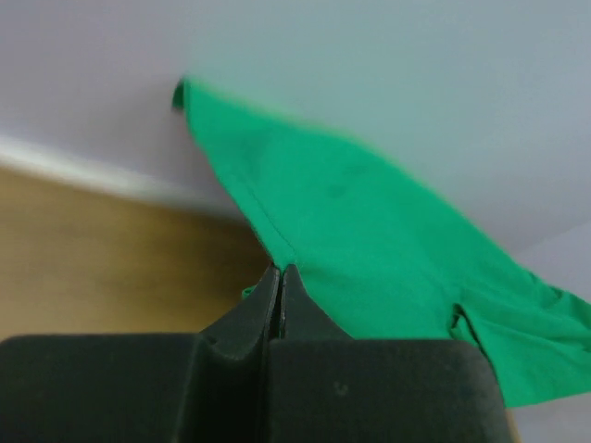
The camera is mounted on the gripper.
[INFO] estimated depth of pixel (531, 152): 58.1 cm
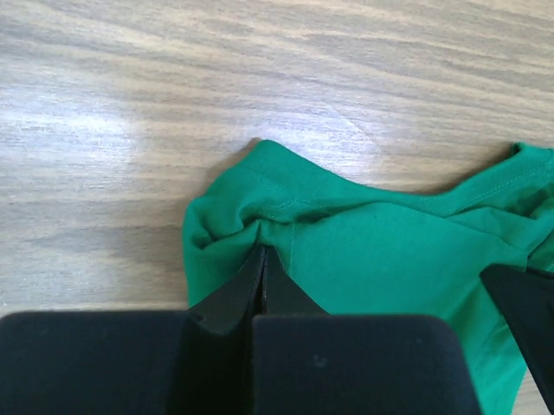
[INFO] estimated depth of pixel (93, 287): 14.5 cm
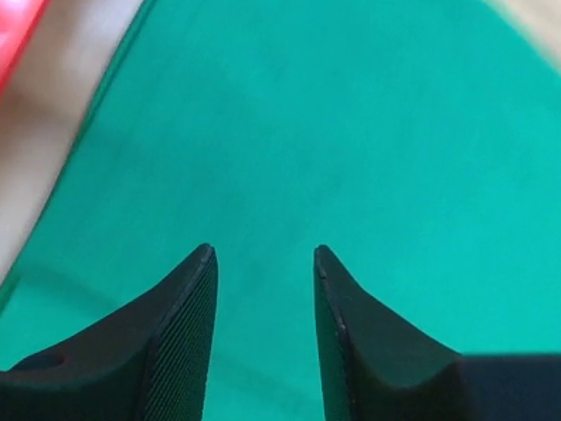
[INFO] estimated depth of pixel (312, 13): 24.2 cm
